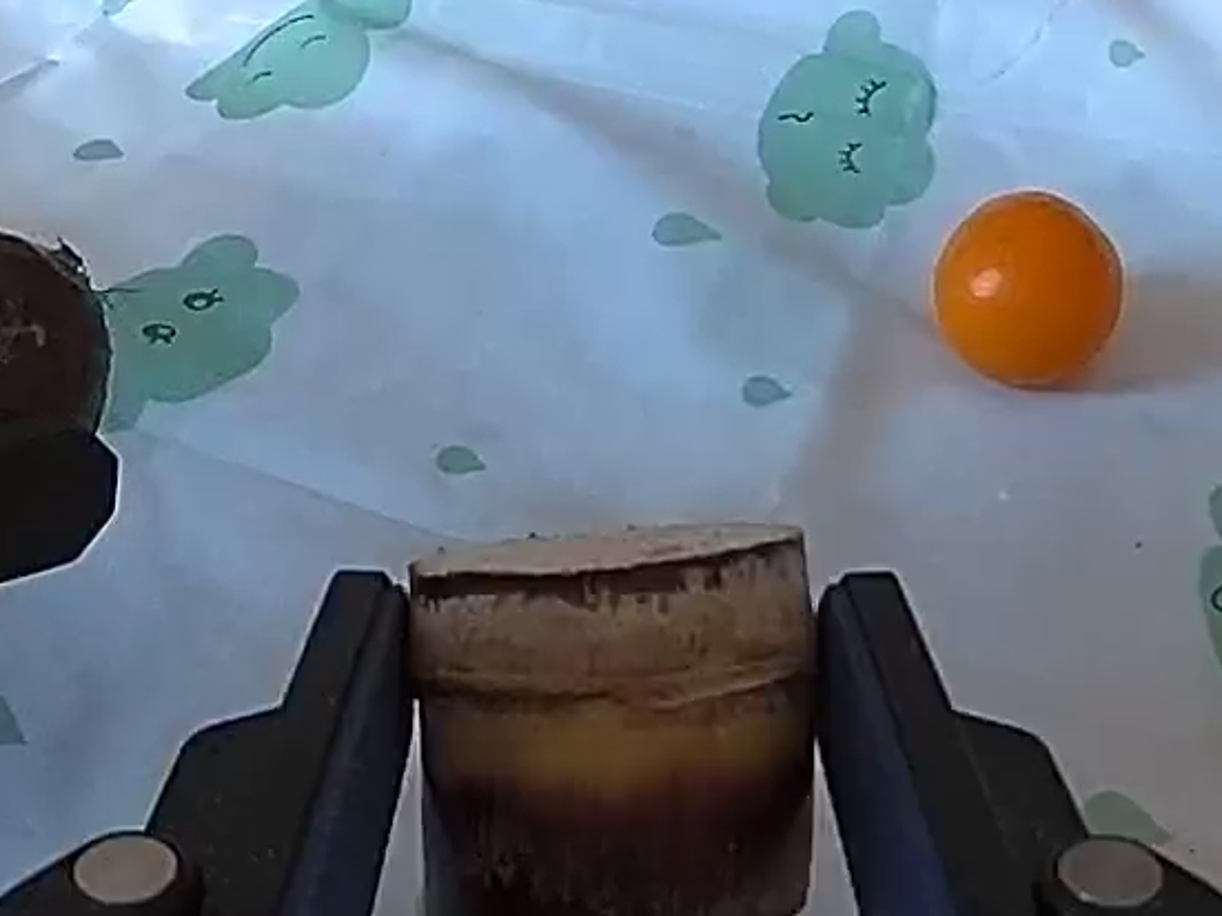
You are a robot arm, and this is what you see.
### The small orange at (1025, 278) narrower than 8 cm?
yes

### Considering only horizontal position, should the small orange at (1025, 278) be moved right or left to be centred in the frame?
left

